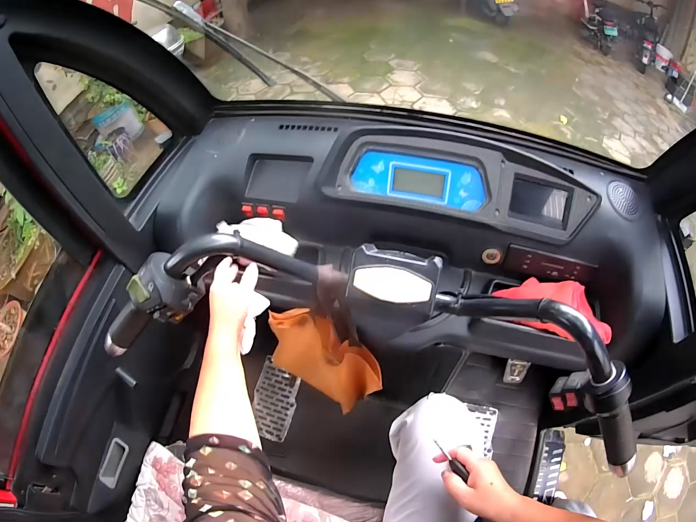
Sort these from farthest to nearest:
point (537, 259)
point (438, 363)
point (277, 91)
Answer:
point (277, 91) > point (438, 363) > point (537, 259)

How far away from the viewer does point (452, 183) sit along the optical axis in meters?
0.510

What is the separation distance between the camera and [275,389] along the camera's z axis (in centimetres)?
88.8

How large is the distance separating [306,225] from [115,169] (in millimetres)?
1993

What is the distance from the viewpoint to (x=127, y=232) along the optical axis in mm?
503

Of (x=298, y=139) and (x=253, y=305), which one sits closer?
(x=253, y=305)

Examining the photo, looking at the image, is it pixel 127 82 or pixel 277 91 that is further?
pixel 277 91

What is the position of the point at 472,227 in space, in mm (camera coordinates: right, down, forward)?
(202, -55, 521)

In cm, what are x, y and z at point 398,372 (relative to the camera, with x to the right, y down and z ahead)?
(11.1, 24.3, 71.3)

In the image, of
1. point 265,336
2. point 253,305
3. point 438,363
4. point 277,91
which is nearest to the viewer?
point 253,305

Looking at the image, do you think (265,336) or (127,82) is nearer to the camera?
(127,82)

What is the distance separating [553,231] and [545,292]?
9.9cm

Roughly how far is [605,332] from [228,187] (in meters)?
0.708

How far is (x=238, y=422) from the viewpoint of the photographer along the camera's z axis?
1.088ft

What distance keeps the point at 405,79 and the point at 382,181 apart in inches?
82.30

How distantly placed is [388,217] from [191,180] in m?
0.370

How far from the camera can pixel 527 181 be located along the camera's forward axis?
476 millimetres

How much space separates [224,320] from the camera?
396 mm

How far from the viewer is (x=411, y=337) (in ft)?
1.759

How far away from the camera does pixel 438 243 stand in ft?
1.889

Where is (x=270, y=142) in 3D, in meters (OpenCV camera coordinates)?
(-0.143, -0.220, 0.591)

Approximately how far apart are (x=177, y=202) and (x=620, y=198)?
0.803 meters

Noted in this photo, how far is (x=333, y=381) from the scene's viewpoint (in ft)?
1.852
